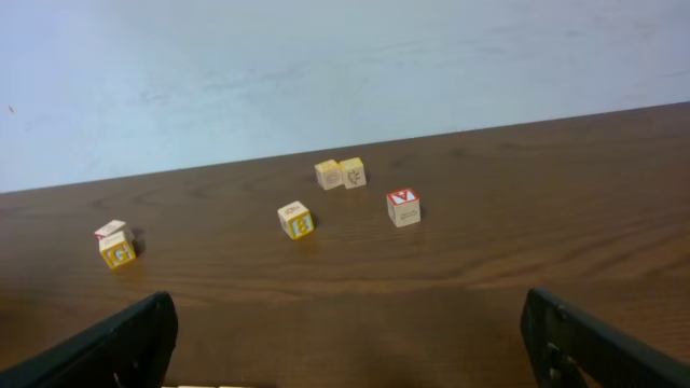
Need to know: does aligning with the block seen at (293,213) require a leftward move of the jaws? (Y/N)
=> Y
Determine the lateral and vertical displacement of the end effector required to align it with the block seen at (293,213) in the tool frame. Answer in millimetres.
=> left: 57 millimetres and down: 118 millimetres
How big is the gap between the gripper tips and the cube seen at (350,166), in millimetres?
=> ~382 millimetres
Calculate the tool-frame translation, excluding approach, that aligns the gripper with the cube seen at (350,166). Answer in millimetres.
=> right: 9 millimetres and down: 92 millimetres
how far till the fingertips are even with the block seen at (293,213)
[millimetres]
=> ~284 millimetres
